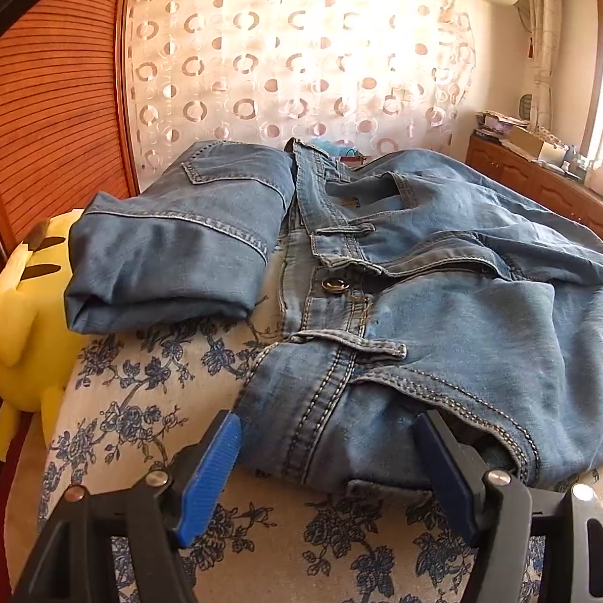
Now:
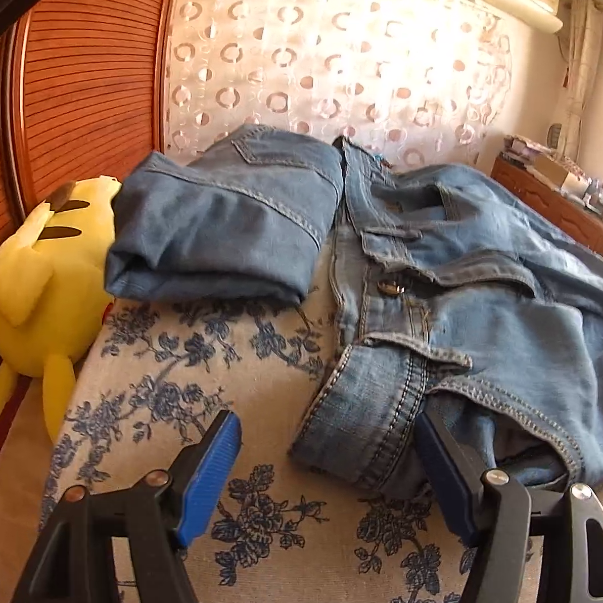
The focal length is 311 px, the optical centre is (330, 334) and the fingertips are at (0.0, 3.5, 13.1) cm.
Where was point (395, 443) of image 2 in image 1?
[309, 434]
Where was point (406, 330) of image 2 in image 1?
[341, 326]
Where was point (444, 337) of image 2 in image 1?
[383, 328]
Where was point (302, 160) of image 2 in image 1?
[245, 172]
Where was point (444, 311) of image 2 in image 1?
[386, 302]
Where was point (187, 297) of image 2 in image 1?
[141, 326]
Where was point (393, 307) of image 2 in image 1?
[337, 305]
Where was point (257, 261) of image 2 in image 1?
[196, 283]
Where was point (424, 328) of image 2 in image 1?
[362, 322]
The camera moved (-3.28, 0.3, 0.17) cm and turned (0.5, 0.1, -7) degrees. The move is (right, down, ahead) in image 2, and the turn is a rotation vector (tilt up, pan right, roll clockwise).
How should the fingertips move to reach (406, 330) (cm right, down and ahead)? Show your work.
Same point in image 1: (341, 326)
Lens distortion: small
With the camera's turn undone = (341, 326) rotated by (-0.5, -0.1, 7) degrees = (341, 330)
Shift in x = 341 - 406 = -65 px
Pixels from centre = 341 - 330 = 11 px
Depth = (focal length × move right - pixels from centre × move ahead) / shift = (311 × (-3.28) - 11 × 0.17) / (-65) = (-1020.08 - 1.87) / (-65) = -1021.95 / (-65) = 15.7 cm
Right of the camera = (x - centre x) × depth / focal length = (406 - 330) × 15.7 / 311 = 3.8 cm
Down from the camera = (y - centre y) × depth / focal length = (330 - 334) × 15.7 / 311 = -0.2 cm
From the fingertips = (right, down, depth) - fingertips = (3.8, -0.2, 15.7) - (0.0, 3.5, 13.1) = (3.8, -3.7, 2.6) cm
Between the fingers? no
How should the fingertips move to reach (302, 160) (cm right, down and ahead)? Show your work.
Same point in image 1: (245, 172)
Lens distortion: too large to triangulate
Depth by eye ≈ 23.6 cm
Right of the camera ≈ -2.4 cm
Down from the camera ≈ -14.9 cm
From the fingertips = (right, down, depth) - fingertips = (-2.4, -14.9, 23.6) - (0.0, 3.5, 13.1) = (-2.4, -18.4, 10.5) cm
Between the fingers? no
